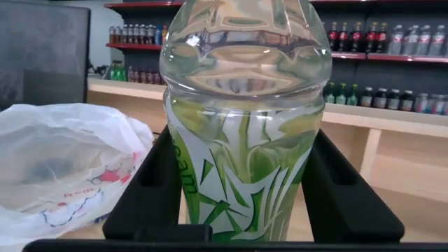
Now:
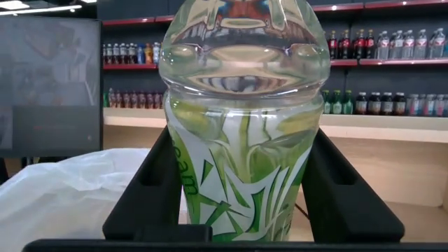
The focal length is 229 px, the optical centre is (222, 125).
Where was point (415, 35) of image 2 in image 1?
[432, 31]
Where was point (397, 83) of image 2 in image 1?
[407, 80]
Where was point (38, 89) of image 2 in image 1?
[42, 59]
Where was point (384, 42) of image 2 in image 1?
[397, 37]
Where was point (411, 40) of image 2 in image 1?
[426, 36]
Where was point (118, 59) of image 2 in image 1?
[138, 39]
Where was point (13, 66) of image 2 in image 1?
[26, 41]
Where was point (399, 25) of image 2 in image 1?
[416, 20]
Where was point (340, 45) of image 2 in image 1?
[351, 37]
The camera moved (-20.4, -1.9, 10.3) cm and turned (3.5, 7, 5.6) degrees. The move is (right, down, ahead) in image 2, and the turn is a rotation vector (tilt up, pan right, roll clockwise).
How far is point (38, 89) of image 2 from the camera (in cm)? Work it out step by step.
In image 1: (42, 59)
Lens distortion: small
With the camera's turn undone = (42, 59) rotated by (-3.5, -7, -5.6) degrees = (-11, 88)
Parallax in x = -11 - 38 = -49 px
Pixels from centre = -11 - 222 = -233 px
Depth = (focal length * move right - pixels from centre * move ahead) / parallax = (229 * (-20.4) - (-233) * 10.3) / (-49) = (-4671.6 - (-2399.9)) / (-49) = -2271.7 / (-49) = 46.4 cm
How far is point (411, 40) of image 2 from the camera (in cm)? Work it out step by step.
In image 1: (426, 36)
Lens distortion: small
With the camera's turn undone = (426, 36) rotated by (-3.5, -7, -5.6) degrees = (369, 43)
Parallax in x = 369 - 411 = -42 px
Pixels from centre = 369 - 222 = 147 px
Depth = (focal length * move right - pixels from centre * move ahead) / parallax = (229 * (-20.4) - 147 * 10.3) / (-42) = (-4671.6 - 1514.1) / (-42) = -6185.7 / (-42) = 147.3 cm
